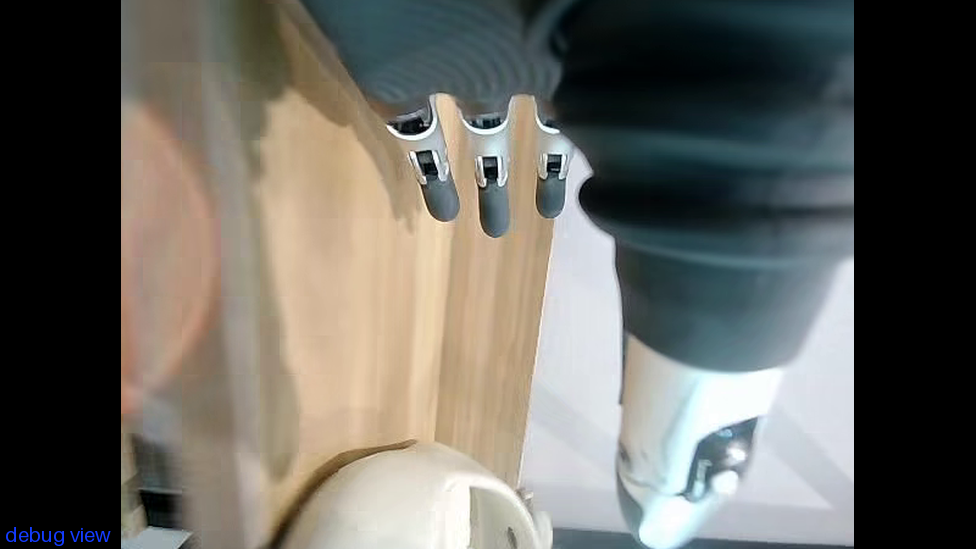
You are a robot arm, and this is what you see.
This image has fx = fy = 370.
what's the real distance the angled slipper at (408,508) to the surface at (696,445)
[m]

0.078m.

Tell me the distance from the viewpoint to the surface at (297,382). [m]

0.077m.

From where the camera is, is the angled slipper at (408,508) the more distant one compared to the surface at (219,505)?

Yes.

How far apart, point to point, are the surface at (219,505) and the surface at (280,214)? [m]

0.047m.

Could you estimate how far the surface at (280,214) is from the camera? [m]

0.067m.

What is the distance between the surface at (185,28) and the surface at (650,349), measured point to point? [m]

0.080m.

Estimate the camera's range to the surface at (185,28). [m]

0.050m.

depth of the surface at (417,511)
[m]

0.103m.

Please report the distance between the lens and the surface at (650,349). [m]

0.059m.

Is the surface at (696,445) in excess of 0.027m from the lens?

Yes.

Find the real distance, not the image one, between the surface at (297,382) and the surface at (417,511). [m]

0.056m.

